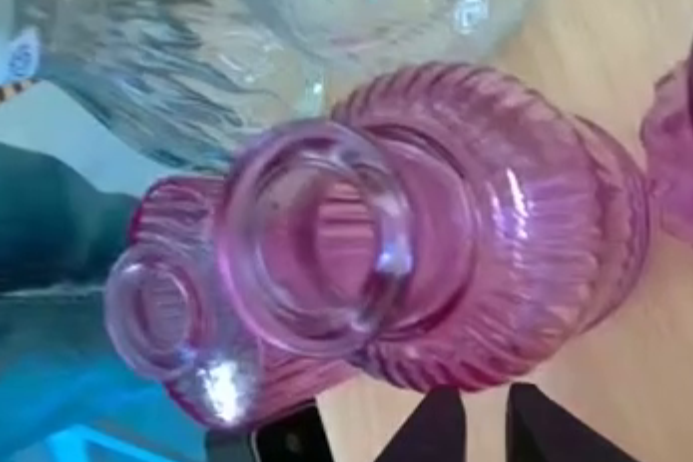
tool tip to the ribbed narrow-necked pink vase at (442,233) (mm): 32
